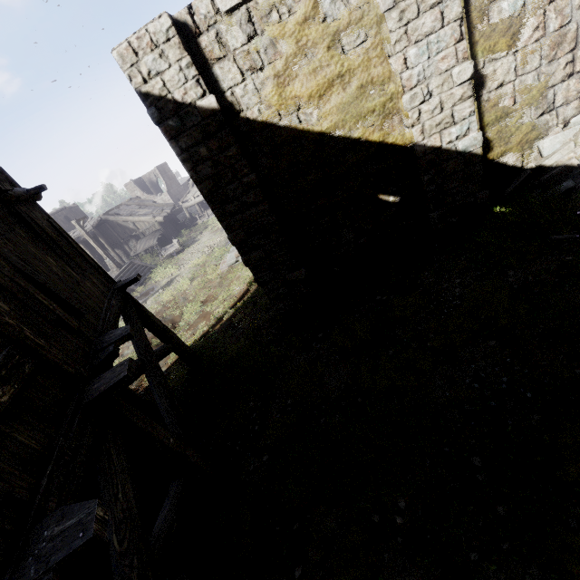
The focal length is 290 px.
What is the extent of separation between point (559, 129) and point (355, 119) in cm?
452

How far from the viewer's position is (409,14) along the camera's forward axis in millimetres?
5133

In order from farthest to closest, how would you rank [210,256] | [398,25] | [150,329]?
1. [210,256]
2. [150,329]
3. [398,25]

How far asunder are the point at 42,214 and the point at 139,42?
4.19 metres

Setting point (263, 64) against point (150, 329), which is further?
point (150, 329)

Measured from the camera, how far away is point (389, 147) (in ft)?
21.3

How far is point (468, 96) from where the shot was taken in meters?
5.80

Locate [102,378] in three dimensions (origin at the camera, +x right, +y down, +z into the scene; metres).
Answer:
(-2.47, 1.17, 3.82)

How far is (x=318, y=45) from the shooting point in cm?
556

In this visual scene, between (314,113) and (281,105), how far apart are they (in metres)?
0.73

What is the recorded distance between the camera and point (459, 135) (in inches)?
243

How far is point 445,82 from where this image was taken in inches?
223

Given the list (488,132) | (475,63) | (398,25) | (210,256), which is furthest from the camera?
(210,256)

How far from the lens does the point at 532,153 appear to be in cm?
671

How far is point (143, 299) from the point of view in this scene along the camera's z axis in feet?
65.3

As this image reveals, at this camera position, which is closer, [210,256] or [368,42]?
[368,42]

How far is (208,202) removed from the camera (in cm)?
685

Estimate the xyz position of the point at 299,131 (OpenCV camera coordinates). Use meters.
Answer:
(0.21, -3.44, 6.31)

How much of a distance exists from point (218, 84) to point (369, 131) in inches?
129

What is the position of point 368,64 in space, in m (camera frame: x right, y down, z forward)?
(1.55, -4.44, 5.72)

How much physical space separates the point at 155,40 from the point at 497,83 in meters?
6.78

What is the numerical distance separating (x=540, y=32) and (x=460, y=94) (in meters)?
1.79
